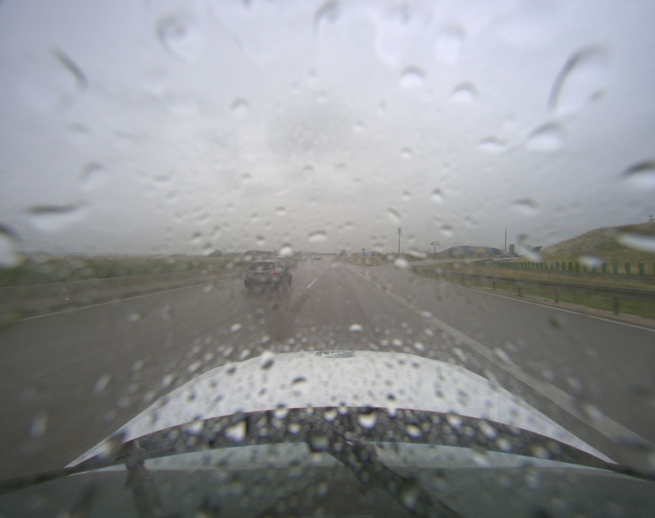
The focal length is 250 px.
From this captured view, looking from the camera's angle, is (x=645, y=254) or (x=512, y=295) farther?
(x=645, y=254)

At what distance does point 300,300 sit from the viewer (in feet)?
29.7

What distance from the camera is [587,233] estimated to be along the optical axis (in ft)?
240

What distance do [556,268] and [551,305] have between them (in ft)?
47.3

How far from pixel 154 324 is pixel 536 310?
10.3m

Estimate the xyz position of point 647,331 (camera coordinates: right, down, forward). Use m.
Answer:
(6.40, 1.49, 4.97)

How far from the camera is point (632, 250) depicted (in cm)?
4279

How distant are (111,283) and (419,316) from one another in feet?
41.7

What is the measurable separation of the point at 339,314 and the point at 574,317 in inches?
238

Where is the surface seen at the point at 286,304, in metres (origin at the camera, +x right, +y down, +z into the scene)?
(-1.51, 1.53, 8.09)

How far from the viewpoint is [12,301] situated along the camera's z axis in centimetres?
740

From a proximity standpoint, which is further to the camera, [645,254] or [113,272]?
[645,254]

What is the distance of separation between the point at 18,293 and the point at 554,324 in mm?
14900

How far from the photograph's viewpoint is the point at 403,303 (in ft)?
27.1

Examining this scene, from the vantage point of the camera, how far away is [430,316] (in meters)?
6.25

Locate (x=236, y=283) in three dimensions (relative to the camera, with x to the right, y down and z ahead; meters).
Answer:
(-3.84, 1.01, 9.83)

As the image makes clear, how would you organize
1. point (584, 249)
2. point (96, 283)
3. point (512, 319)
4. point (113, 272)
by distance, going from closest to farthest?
point (512, 319) → point (96, 283) → point (113, 272) → point (584, 249)

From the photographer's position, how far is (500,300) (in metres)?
8.94

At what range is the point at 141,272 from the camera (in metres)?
13.0

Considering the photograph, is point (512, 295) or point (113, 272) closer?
point (512, 295)

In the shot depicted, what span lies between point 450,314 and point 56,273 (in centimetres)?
1346

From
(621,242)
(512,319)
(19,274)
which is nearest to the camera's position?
(512,319)

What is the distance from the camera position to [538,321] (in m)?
5.84
